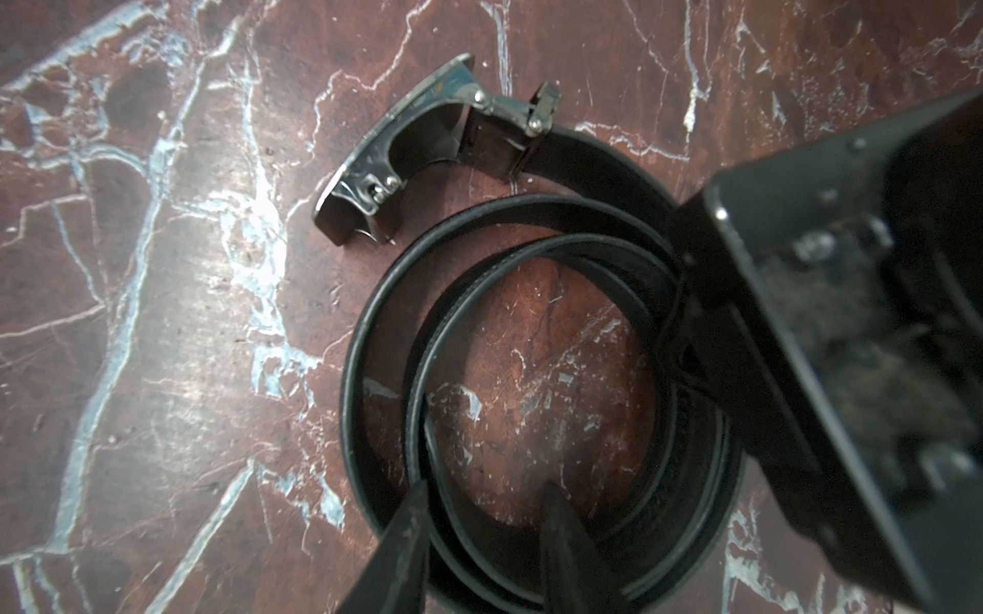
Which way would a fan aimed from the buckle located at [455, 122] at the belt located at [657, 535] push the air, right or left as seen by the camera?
right

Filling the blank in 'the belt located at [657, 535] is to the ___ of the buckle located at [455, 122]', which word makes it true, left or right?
right

